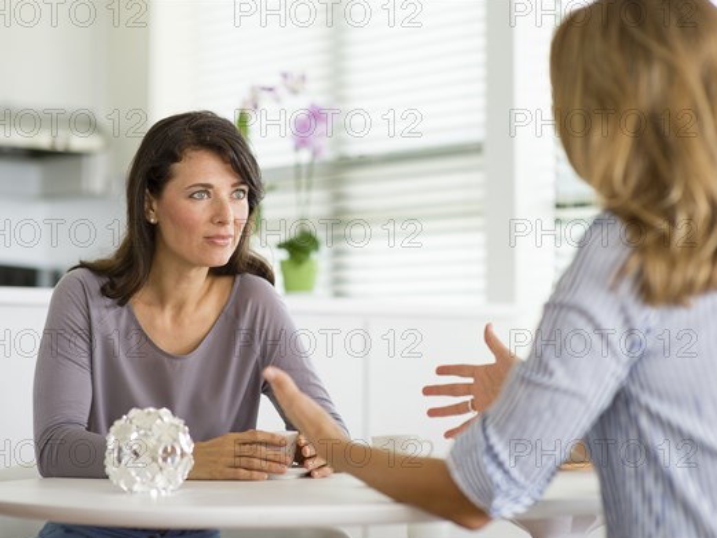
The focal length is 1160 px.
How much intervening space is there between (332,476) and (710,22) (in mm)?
884

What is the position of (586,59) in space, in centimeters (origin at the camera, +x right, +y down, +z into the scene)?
(25, -23, 126)

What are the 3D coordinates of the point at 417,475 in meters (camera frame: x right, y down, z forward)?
(0.07, 0.24, 1.35)

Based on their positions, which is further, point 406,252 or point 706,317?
point 406,252

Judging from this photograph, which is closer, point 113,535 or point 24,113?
point 113,535

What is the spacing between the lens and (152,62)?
16.4 feet

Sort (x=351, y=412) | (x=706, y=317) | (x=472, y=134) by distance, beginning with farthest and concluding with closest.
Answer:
(x=472, y=134)
(x=351, y=412)
(x=706, y=317)

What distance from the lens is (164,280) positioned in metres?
2.22

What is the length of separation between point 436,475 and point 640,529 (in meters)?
0.24

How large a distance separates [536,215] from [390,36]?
104 cm

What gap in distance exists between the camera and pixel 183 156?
218cm

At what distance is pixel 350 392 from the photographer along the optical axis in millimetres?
3342

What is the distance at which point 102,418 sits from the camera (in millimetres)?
2113

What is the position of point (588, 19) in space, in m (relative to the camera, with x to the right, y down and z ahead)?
(0.25, -0.27, 1.27)

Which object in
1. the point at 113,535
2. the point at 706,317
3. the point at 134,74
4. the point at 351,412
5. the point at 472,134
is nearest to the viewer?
the point at 706,317

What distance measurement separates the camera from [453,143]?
4.06 meters

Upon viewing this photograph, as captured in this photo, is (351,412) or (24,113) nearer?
(351,412)

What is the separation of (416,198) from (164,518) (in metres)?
2.92

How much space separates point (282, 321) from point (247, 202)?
24cm

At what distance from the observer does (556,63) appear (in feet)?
4.26

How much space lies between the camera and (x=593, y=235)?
123 centimetres

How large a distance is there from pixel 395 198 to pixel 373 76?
20.4 inches

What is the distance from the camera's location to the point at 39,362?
1999 mm
